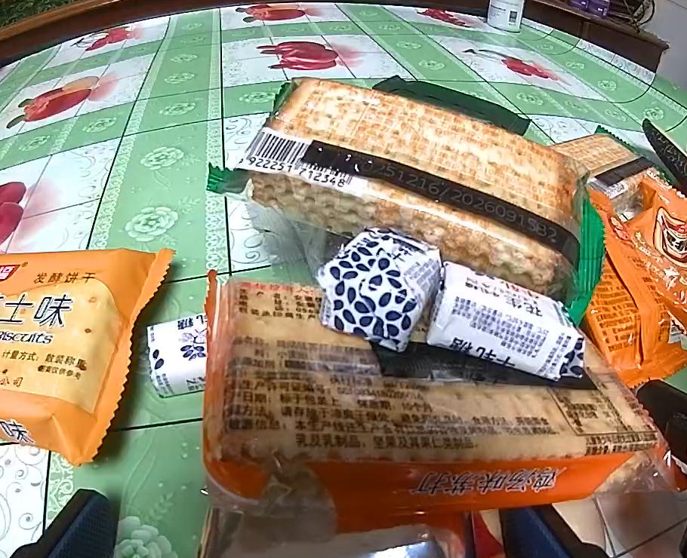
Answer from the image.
[request] camera to pixel (x=375, y=185) distance pls
(in inches) No need to be exact.
[reply] 4
[request] From where the camera stands, is the orange cracker pack @ (x=420, y=425) or pixel (x=245, y=125) closer?
[reply] orange cracker pack @ (x=420, y=425)
[request] Range to pixel (x=636, y=319)? (in inches) No need to be exact.
[reply] 5
[request] Find the real distance, not the image one, between pixel (x=414, y=228) and the orange biscuit pack @ (x=28, y=350). (in inches) No need to be exact.
[reply] 4
